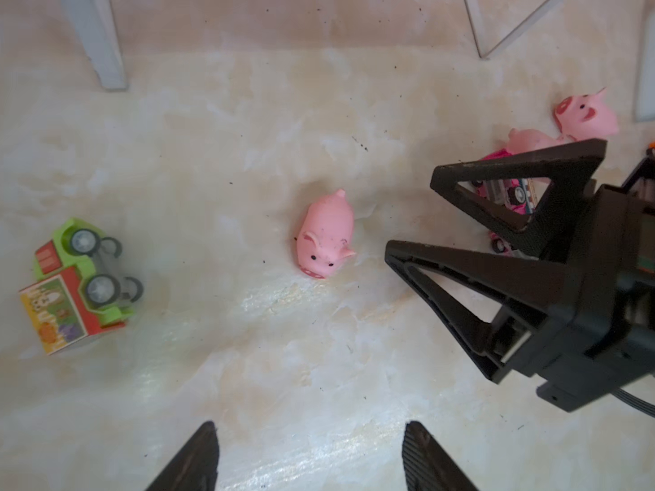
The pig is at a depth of 17.2 cm.
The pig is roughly 3.2 cm across.
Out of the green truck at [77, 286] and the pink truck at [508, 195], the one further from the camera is the pink truck.
